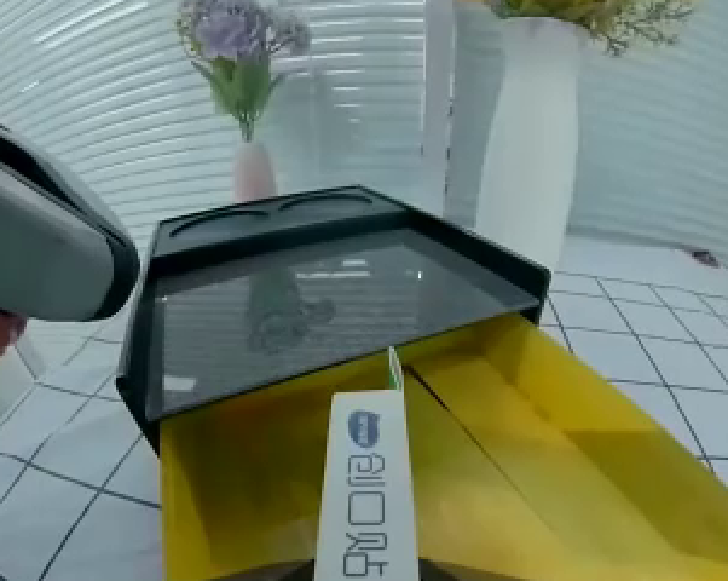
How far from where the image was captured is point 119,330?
0.306 meters

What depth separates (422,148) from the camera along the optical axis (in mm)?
509

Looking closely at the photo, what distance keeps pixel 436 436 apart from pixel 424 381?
44 mm

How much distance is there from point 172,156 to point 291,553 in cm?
62.3

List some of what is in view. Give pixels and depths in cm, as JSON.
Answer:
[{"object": "yellow container", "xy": [608, 492], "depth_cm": 13.9}]

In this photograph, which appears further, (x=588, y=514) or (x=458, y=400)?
(x=458, y=400)

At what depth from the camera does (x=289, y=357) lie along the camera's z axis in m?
0.153

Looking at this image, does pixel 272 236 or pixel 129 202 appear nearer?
pixel 272 236

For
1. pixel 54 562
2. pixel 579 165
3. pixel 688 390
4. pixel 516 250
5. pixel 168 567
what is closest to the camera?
pixel 168 567

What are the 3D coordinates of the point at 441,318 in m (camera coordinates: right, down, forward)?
(0.038, 0.013, 0.177)

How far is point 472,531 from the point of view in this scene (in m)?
0.128

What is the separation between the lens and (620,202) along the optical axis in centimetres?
50.8

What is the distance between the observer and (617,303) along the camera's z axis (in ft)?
1.056

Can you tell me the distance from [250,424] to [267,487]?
41mm

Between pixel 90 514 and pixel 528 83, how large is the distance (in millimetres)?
438

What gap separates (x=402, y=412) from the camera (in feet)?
0.351

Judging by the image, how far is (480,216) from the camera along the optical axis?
0.383 m

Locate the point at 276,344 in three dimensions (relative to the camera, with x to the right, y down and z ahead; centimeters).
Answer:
(-4.0, 2.4, 16.2)
